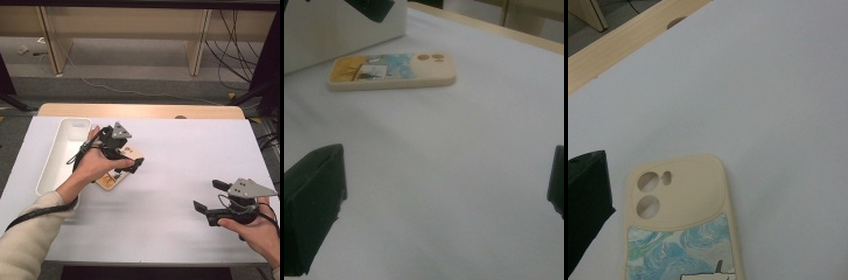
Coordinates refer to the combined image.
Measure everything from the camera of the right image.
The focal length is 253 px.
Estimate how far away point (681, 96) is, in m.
0.271
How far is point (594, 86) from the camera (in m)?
0.289
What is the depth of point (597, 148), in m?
0.240
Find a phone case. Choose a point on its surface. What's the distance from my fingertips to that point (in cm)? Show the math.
Where the fingertips would meet: at (735, 154), depth ~ 11.2 cm
Phone case: at (681, 222), depth ~ 18.7 cm
Forward = object depth - fingertip depth = 18.7 - 11.2 = 7.5 cm
Right of the fingertips ~ -3.3 cm
Down from the fingertips ~ 5.5 cm
Total distance = sqrt(forward**2 + right**2 + down**2) = sqrt(7.5**2 + (-3.3)**2 + 5.5**2) = 9.9 cm
